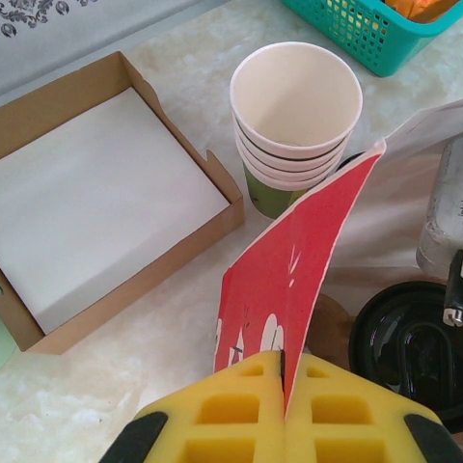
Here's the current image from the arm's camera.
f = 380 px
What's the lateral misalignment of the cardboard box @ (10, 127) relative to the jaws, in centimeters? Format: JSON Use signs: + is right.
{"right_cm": -26.6}
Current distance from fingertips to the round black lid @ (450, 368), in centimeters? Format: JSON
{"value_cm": 15.9}
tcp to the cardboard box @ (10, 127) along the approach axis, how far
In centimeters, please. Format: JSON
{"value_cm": 29.9}
